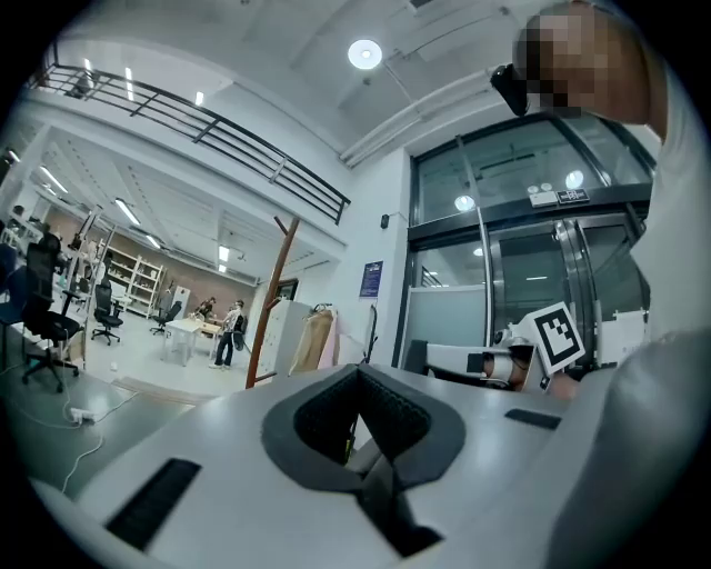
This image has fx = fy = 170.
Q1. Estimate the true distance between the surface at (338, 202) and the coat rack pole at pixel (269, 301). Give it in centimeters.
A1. 291.7 cm

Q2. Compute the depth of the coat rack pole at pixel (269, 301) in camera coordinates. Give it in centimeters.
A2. 60.8 cm

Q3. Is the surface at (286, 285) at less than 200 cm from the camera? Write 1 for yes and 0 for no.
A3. 0

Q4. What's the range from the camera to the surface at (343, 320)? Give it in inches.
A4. 61.9 in

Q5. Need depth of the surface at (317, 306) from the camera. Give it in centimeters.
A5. 207.3 cm

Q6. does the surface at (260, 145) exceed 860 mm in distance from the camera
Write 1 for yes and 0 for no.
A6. 1

